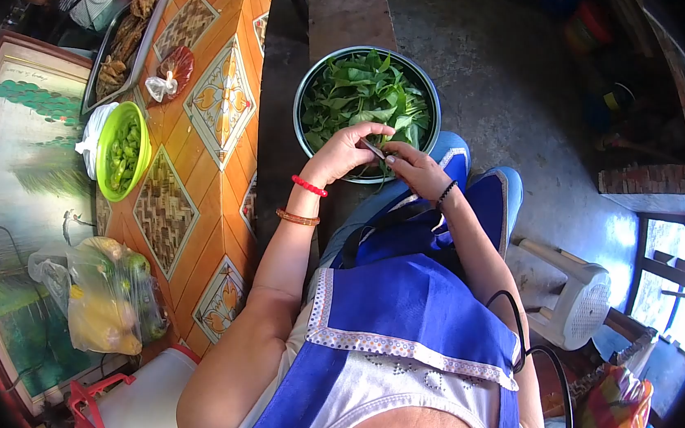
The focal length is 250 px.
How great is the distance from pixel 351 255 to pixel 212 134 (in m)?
0.283

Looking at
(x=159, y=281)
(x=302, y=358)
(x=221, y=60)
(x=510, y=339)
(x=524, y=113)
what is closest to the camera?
(x=302, y=358)

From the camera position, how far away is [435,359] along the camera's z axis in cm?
17.5

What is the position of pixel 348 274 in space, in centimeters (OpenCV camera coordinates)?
(0.6, 5.9, 24.3)

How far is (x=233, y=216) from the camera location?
366 millimetres

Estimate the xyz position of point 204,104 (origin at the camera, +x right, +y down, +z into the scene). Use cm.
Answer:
(-21.4, -17.0, 32.3)

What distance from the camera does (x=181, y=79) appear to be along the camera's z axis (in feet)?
1.029

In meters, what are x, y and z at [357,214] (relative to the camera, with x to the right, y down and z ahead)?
(0.030, 0.002, 0.496)

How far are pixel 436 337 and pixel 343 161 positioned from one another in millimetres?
273

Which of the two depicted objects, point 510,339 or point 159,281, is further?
point 159,281

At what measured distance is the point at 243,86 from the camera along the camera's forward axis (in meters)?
0.361

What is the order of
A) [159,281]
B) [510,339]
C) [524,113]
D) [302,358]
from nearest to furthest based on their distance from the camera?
1. [302,358]
2. [510,339]
3. [159,281]
4. [524,113]

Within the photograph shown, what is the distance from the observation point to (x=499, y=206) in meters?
0.443

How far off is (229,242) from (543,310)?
4.718 feet

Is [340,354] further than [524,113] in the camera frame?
No

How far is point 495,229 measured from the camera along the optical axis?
17.77 inches

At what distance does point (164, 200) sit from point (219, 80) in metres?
0.217

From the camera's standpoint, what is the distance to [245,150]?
38.9 centimetres

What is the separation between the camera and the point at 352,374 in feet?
0.542

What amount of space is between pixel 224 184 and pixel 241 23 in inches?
11.29

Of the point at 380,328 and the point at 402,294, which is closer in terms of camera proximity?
the point at 380,328

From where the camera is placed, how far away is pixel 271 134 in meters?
1.070

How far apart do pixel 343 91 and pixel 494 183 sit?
0.364 m
